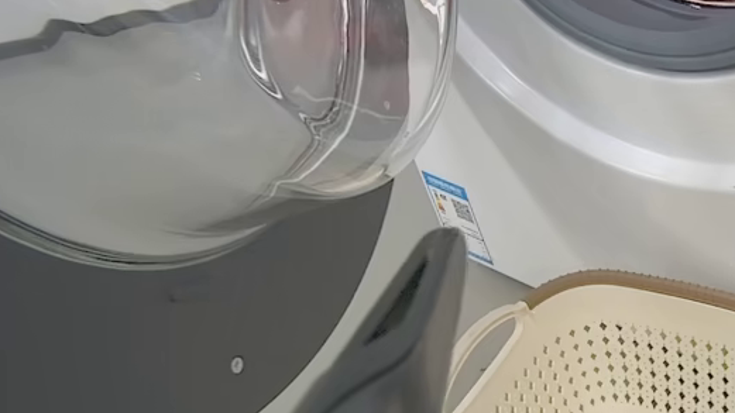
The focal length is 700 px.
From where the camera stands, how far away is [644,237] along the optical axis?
494 millimetres

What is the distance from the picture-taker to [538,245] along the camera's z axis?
2.053 feet

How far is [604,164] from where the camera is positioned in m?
0.477

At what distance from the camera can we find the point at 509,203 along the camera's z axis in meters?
0.618

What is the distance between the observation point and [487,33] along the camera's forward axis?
0.515m

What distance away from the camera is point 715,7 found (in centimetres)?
40.2

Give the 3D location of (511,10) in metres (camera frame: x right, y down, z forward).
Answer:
(0.099, -0.139, 0.483)

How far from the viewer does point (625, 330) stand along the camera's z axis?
1.709ft

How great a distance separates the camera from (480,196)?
0.654 metres

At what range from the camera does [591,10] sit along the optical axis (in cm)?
43.0
